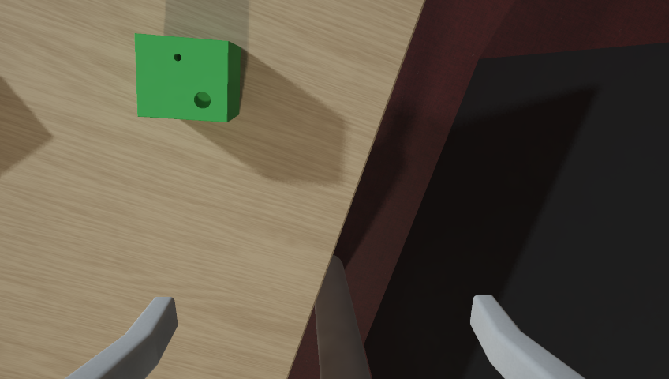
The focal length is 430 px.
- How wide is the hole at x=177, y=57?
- about 0.005 meters
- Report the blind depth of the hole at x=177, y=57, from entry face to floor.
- about 0.009 meters
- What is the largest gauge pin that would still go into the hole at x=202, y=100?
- about 0.013 meters
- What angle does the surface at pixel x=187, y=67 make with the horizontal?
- about 0 degrees
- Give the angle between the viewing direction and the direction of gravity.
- about 16 degrees
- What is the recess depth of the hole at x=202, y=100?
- about 0.007 meters
